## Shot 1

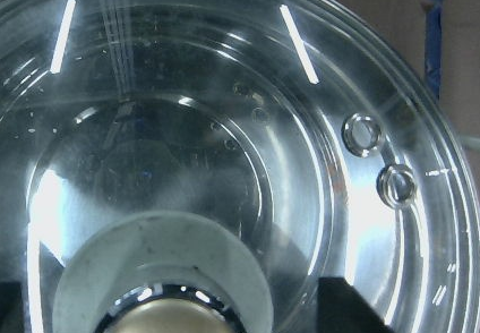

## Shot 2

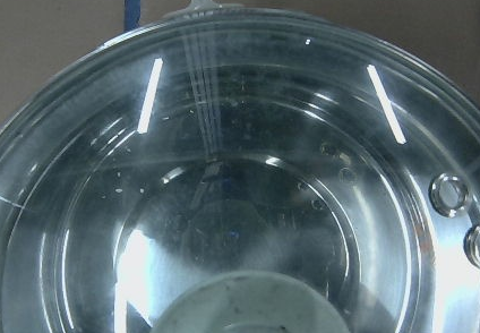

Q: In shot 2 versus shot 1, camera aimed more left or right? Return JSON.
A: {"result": "left"}
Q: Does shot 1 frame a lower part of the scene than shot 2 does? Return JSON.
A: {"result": "yes"}
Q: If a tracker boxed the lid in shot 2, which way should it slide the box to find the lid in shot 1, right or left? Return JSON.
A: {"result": "left"}
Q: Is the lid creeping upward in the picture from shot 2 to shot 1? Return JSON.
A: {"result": "yes"}
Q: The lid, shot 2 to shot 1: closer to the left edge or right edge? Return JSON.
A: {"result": "left edge"}
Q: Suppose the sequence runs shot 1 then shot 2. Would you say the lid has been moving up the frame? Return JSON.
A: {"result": "no"}
